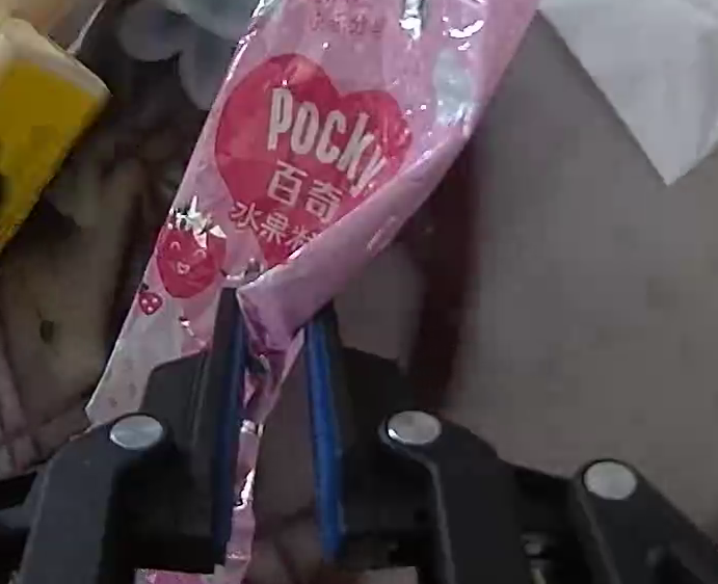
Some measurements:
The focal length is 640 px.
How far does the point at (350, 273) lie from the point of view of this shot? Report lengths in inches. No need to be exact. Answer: Roughly 5 inches.
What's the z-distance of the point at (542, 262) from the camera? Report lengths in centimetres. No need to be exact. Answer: Somewhere near 15 centimetres.
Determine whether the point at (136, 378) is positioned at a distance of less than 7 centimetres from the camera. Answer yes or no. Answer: no
